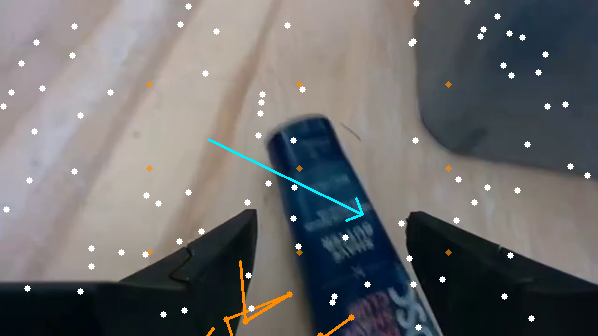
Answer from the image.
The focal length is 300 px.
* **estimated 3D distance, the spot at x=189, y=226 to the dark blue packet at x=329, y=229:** 6cm
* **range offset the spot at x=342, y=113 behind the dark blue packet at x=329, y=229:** 5cm
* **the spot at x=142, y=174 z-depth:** 13cm
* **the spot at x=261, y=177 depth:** 13cm
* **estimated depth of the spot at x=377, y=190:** 14cm
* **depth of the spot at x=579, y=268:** 13cm
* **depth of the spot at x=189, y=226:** 12cm
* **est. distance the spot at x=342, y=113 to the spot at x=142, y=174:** 10cm
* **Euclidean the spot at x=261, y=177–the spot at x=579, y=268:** 14cm
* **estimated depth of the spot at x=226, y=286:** 7cm
